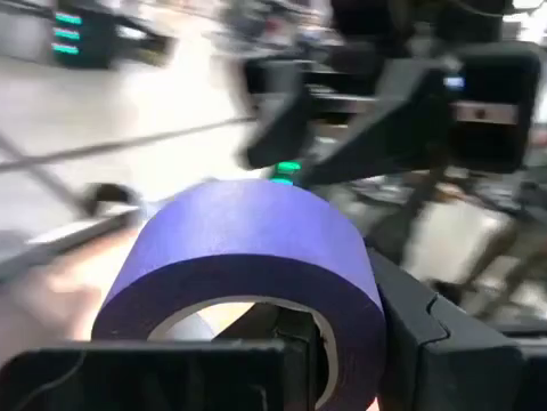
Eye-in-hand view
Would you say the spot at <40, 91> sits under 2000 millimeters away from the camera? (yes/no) No.
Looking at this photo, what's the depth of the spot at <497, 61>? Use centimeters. About 16.6 centimeters.
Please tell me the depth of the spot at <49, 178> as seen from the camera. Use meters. Around 2.233 meters.
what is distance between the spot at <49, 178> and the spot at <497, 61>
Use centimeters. I get 249.3 centimeters.
